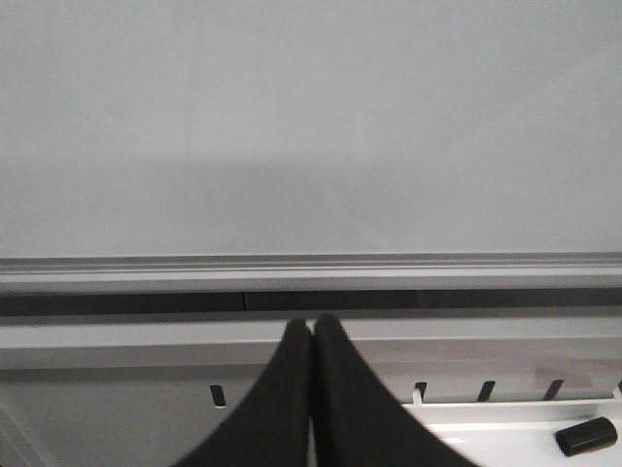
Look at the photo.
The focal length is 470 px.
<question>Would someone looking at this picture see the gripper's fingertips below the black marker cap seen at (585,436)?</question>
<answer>no</answer>
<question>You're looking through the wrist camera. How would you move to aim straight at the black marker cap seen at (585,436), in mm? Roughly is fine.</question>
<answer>right 157 mm, down 141 mm</answer>
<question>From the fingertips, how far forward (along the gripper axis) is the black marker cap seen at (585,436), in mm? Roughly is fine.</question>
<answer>115 mm</answer>
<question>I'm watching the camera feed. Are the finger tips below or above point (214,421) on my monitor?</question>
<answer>above</answer>
